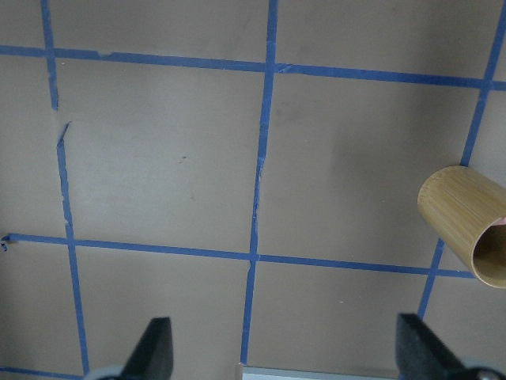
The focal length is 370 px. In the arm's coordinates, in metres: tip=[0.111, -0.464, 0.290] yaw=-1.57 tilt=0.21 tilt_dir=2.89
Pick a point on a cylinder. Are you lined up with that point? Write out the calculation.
Cylinder: at (466, 223)
Going straight down, the gripper lands at: (278, 166)
Offset right in the image ≈ 0.179 m
Offset up in the image ≈ -0.032 m
Image right, in the arm's axes = (cos(yaw), sin(yaw)) = (cos(-1.57), sin(-1.57)) = (0.001, -1.000)
Image up, in the arm's axes = (-sin(yaw), cos(yaw)) = (1.000, 0.001)
Move = offset right × image right + offset up × image up = 0.179 × (0.001, -1.000) + (-0.032) × (1.000, 0.001) = (-0.032, -0.179) m
Goal = tip + move = (0.111, -0.464) + (-0.032, -0.179) = (0.079, -0.643) m
Length of the move = √((-0.032)² + (-0.179)²) = 0.182 m
Lined up (within 0.02 m)? 0.182 ≥ 0.02, so no
